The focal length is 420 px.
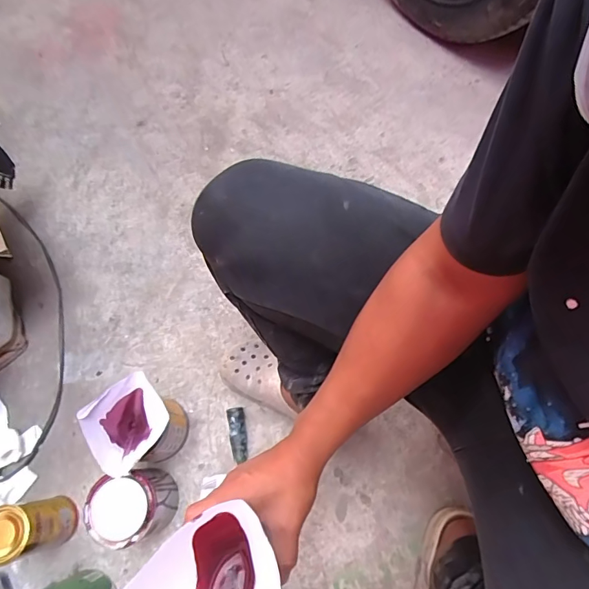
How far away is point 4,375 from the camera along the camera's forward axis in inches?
30.16

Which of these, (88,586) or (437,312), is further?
(88,586)

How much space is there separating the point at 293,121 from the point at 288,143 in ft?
0.203

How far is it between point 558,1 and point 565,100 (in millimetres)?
45

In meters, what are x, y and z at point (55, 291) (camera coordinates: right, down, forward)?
(-0.469, -0.007, 0.822)

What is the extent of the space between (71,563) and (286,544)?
0.495 meters

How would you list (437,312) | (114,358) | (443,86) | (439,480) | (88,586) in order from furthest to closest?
(443,86)
(114,358)
(439,480)
(88,586)
(437,312)

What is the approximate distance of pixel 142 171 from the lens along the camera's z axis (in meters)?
0.917

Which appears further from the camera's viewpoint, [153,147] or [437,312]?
[153,147]

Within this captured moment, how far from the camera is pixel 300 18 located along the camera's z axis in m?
1.087

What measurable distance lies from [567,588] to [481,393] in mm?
147

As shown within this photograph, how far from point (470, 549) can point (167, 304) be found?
0.624 m

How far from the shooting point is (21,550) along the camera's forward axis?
0.566 metres

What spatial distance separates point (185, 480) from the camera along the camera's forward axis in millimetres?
693

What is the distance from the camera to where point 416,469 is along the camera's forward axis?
0.688 metres

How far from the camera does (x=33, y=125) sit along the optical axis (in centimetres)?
98.0

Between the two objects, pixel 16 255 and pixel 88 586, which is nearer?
pixel 88 586

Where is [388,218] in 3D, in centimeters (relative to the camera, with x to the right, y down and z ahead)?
(8.9, -7.2, 39.8)

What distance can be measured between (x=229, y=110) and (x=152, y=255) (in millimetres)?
401

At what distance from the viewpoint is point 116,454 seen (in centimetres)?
57.9

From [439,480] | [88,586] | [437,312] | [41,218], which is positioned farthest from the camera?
[41,218]

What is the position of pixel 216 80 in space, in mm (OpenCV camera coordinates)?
(-186, -514, 1004)

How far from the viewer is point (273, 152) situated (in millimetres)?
930
